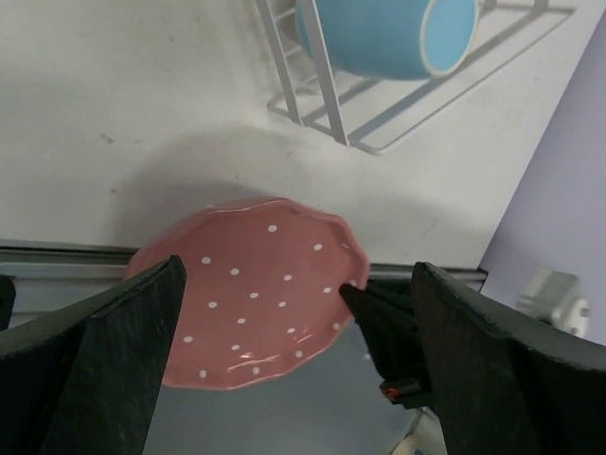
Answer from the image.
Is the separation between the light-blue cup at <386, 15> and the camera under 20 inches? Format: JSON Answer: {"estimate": true}
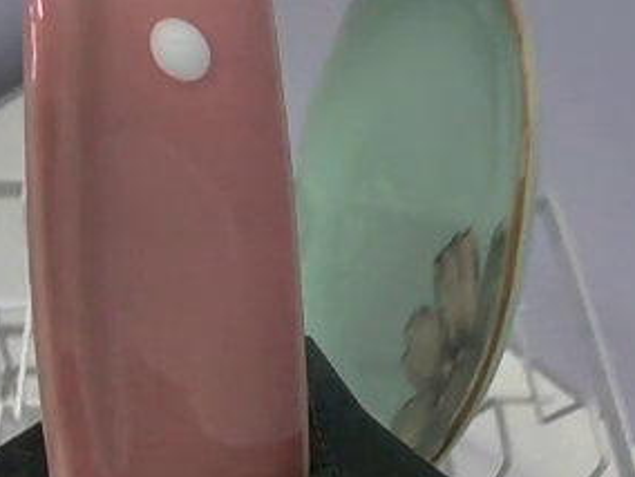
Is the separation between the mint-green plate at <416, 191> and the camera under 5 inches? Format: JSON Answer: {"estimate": false}
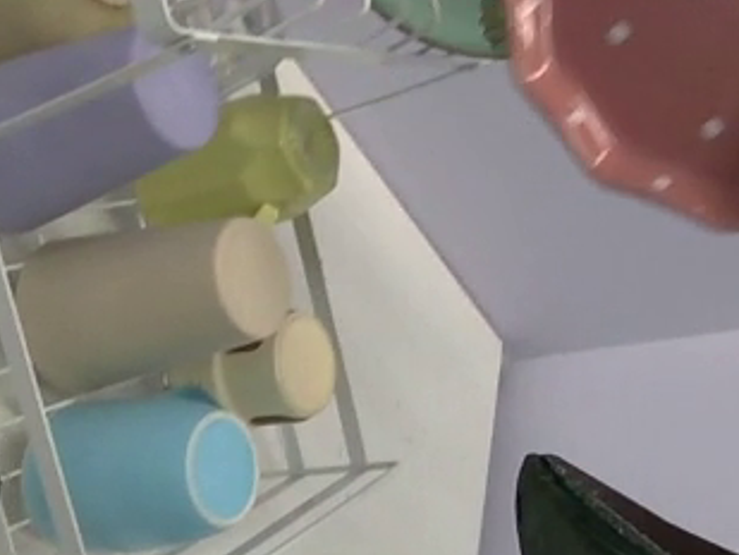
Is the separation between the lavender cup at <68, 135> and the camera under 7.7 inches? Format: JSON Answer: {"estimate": false}
